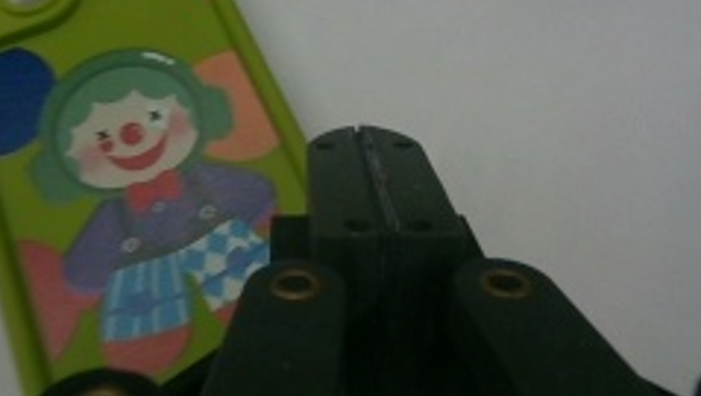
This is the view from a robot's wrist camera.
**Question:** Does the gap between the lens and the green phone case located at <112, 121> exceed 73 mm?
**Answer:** yes

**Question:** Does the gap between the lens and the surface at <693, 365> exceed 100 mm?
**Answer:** yes

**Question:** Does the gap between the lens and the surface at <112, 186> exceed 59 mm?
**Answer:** yes

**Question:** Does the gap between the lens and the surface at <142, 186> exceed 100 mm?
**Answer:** yes

